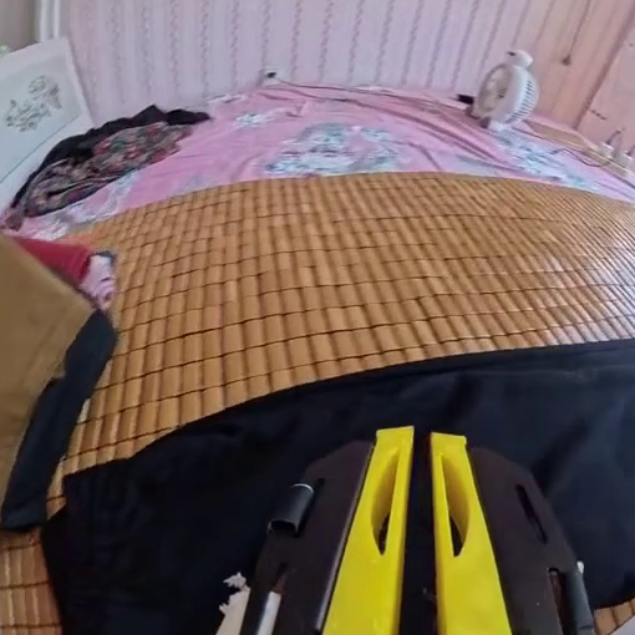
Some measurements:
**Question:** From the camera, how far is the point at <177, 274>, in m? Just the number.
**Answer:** 0.515

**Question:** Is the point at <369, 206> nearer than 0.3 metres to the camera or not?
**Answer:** no

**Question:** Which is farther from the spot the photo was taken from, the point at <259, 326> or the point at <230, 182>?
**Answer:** point at <230, 182>

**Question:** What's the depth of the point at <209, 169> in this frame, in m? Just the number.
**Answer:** 0.809

